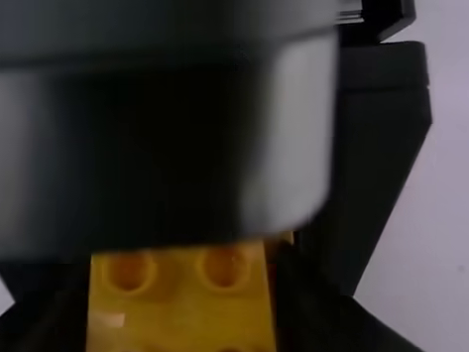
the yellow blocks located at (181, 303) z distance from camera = 74 millimetres
